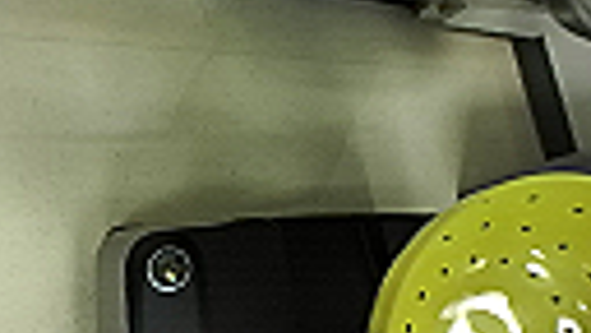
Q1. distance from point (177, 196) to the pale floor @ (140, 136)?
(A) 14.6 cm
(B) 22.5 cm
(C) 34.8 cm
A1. (A) 14.6 cm

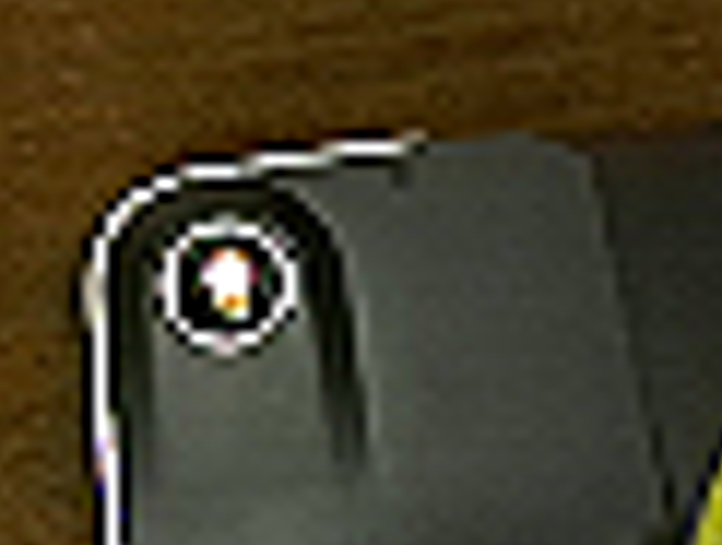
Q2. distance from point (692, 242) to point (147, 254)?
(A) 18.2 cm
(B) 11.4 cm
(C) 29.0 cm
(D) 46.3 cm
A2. (C) 29.0 cm

